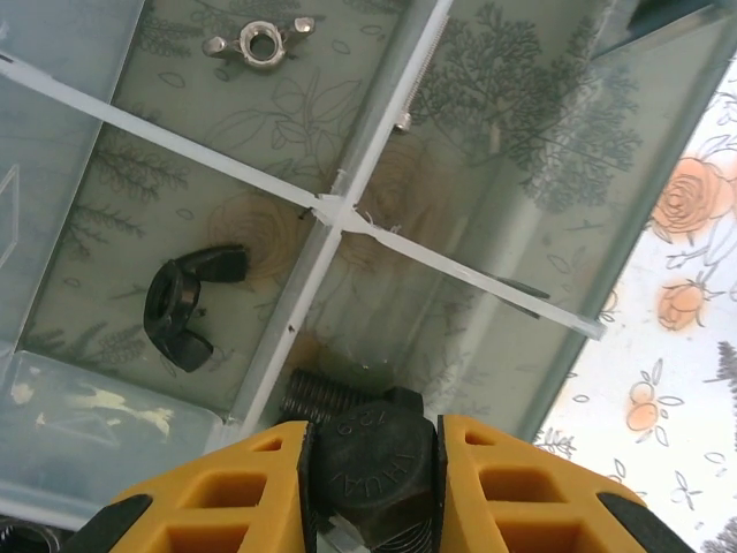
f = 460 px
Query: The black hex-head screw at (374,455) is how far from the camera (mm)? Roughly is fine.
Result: 82
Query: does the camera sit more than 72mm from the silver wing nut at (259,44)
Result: Yes
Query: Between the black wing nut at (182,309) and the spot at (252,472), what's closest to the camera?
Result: spot at (252,472)
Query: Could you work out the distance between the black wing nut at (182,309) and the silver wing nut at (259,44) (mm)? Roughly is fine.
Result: 77
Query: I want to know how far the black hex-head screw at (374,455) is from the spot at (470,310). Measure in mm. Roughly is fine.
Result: 81
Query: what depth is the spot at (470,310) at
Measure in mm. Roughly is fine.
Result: 152
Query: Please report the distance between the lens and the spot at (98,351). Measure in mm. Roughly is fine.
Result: 135
